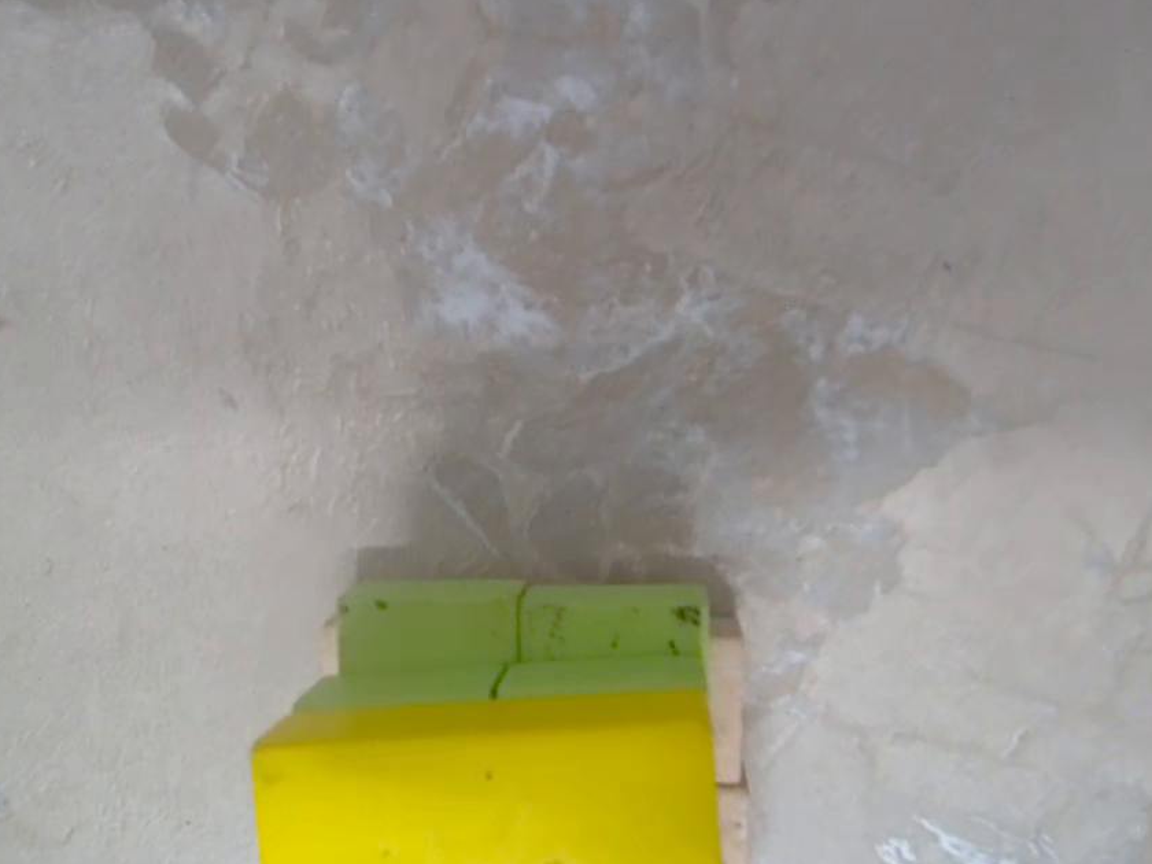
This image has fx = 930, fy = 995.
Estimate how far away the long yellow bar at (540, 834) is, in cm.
12.1
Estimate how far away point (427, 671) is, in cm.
14.6
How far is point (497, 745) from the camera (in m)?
0.118
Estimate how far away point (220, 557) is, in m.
0.183
